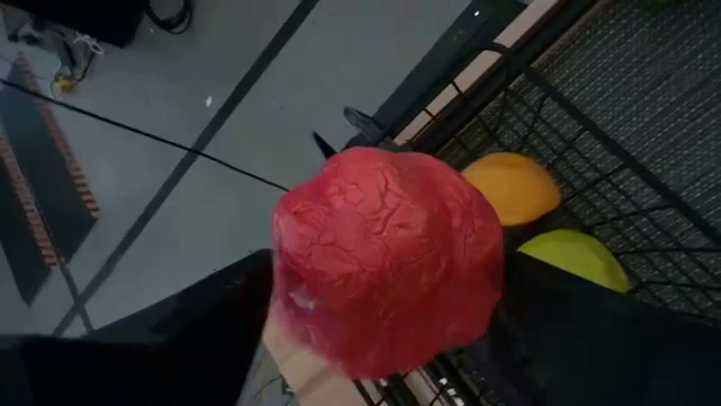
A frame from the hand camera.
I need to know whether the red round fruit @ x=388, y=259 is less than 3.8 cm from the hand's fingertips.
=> Yes
